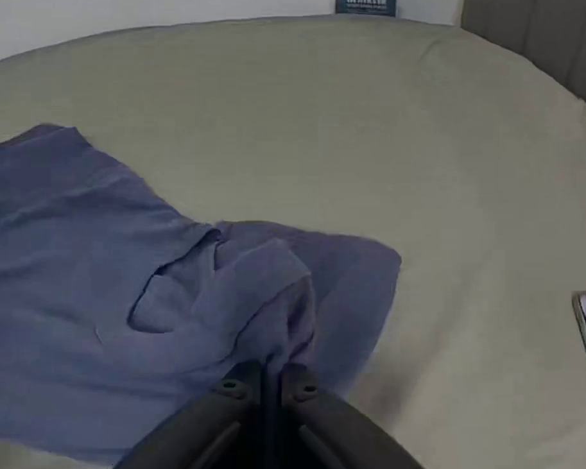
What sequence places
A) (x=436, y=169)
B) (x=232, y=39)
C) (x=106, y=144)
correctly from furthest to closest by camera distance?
(x=232, y=39)
(x=106, y=144)
(x=436, y=169)

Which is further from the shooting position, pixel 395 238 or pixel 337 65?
pixel 337 65

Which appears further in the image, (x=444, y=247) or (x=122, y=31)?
(x=122, y=31)

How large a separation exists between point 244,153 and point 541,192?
327mm

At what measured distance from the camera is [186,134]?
0.41 meters

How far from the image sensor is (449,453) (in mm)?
187

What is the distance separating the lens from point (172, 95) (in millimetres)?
493

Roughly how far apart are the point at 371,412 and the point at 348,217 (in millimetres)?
167

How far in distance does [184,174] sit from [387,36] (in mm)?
604

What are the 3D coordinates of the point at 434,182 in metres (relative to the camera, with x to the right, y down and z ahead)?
(0.143, -0.051, 0.348)

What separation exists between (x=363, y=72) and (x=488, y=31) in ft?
1.48

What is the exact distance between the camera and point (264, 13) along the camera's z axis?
0.88 metres

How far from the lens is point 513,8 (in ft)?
1.95

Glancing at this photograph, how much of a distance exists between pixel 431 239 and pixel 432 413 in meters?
0.15

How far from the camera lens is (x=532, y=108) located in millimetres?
448

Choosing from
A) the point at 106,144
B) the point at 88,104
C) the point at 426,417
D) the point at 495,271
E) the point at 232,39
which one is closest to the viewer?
the point at 426,417

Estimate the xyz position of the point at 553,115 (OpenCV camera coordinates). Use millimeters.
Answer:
(388, -168, 432)

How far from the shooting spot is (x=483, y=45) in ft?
2.15

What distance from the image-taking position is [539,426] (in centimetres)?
19.0

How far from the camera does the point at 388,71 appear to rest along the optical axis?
0.55 m

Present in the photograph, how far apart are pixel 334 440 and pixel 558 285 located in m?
0.29

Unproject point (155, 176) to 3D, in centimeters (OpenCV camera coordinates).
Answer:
(-14.2, -5.9, 35.7)

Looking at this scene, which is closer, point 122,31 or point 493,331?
point 493,331
